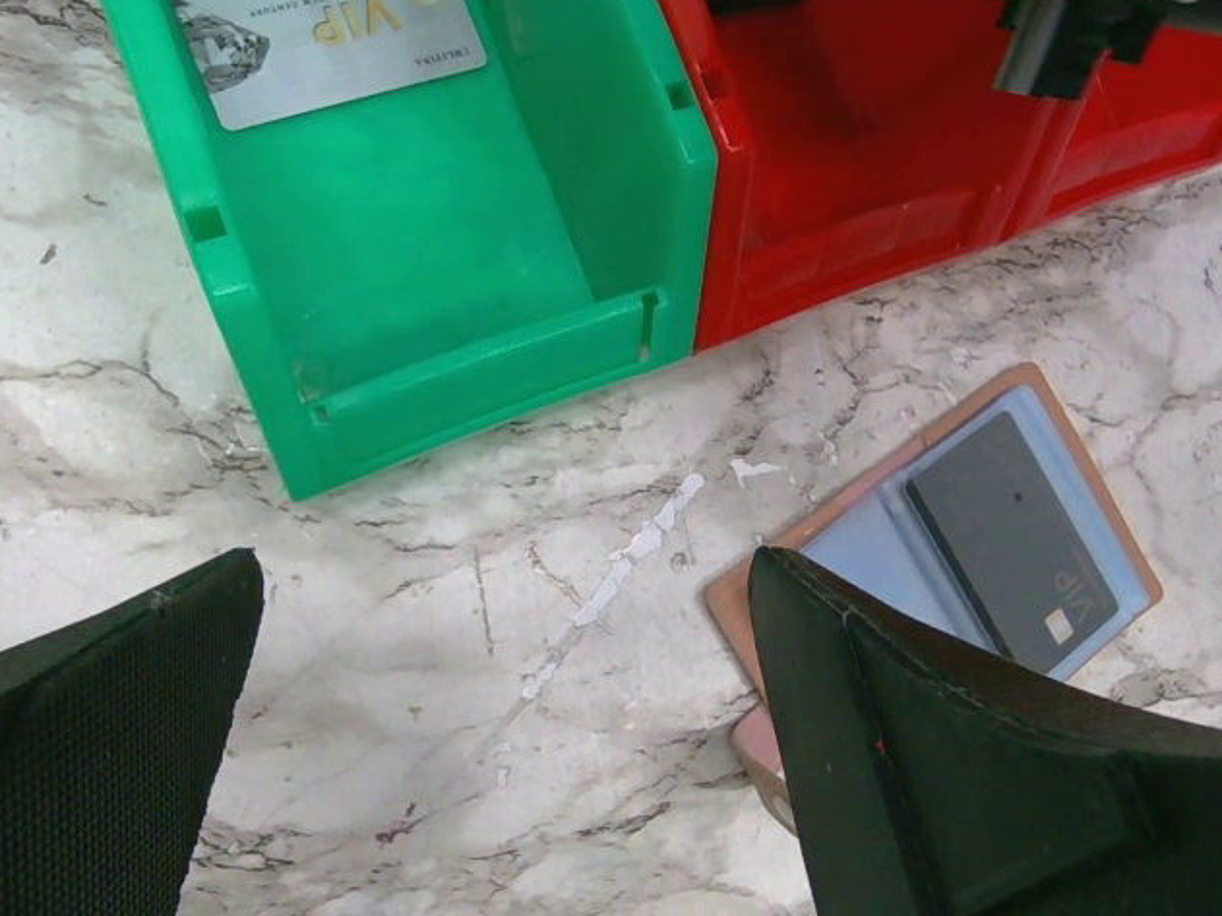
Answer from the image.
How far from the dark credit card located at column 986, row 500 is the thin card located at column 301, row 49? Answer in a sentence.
The straight-line distance between the thin card located at column 301, row 49 and the dark credit card located at column 986, row 500 is 27.0 centimetres.
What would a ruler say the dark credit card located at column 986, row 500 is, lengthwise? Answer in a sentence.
The real-world length of the dark credit card located at column 986, row 500 comes to approximately 8.4 centimetres.
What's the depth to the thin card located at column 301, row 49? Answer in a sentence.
The thin card located at column 301, row 49 lies at roughly 25.2 centimetres from the camera.
